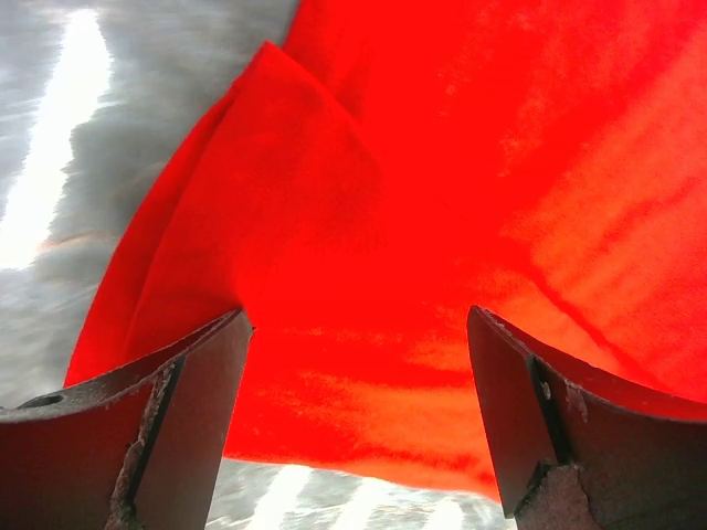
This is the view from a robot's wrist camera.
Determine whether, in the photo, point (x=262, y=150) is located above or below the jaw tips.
In the photo, point (x=262, y=150) is above the jaw tips.
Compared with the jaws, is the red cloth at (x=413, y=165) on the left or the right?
I'm going with right.
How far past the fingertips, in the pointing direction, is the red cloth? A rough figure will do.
Roughly 42 mm.
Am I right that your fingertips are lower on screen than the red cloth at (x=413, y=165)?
Yes.
